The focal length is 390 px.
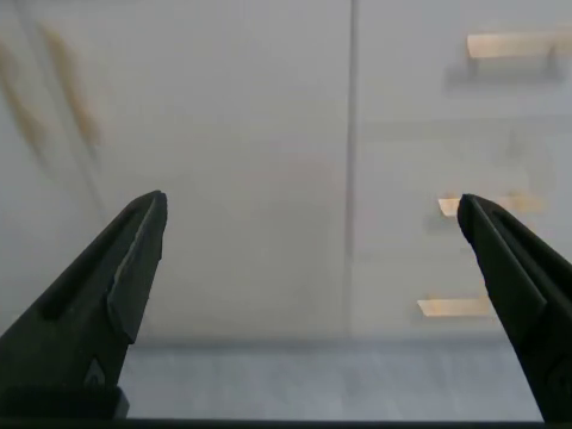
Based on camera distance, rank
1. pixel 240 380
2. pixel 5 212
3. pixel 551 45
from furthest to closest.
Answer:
pixel 240 380, pixel 5 212, pixel 551 45

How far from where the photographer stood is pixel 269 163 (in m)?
0.529

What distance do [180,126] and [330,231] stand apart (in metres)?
0.260

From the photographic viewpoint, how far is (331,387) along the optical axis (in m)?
0.777

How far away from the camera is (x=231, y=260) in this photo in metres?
0.632

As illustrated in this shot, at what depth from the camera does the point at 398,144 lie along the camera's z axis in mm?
508

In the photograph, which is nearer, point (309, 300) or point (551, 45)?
point (551, 45)

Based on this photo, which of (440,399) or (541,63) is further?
(440,399)

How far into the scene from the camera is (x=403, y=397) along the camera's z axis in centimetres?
74.1

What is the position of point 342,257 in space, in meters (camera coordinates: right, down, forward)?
(0.091, 0.069, 0.615)

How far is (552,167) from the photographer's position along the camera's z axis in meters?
0.525

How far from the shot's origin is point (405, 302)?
668 mm

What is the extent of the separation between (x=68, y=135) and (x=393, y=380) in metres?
0.702

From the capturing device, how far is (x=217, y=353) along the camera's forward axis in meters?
0.864

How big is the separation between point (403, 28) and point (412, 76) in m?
0.056

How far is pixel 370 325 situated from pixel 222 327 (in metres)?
0.272

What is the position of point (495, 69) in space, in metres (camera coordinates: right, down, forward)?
(0.245, -0.169, 0.453)

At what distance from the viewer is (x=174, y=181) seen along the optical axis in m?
0.553

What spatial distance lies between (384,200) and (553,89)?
241 mm

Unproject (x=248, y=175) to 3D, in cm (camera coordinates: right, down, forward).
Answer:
(-5.0, -5.3, 54.2)

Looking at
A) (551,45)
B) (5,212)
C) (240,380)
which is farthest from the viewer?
(240,380)

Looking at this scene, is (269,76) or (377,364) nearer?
(269,76)

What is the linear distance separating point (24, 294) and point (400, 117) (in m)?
0.710
